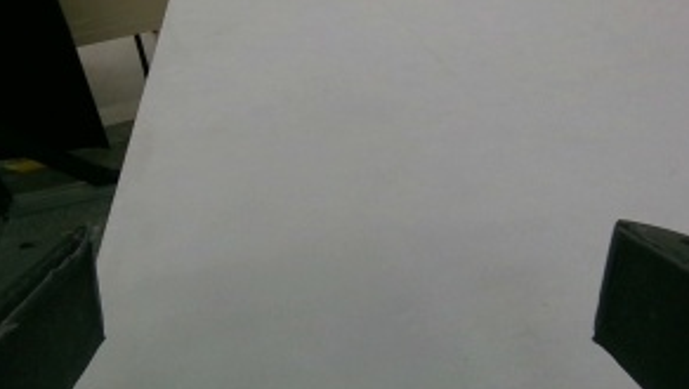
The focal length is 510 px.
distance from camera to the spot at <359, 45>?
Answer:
Roughly 275 millimeters.
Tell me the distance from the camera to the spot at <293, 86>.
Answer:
Roughly 250 millimeters.
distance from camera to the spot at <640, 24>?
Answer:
Roughly 264 millimeters.
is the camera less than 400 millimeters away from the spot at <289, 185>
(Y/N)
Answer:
Y.
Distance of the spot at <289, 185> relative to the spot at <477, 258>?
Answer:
Roughly 75 millimeters.
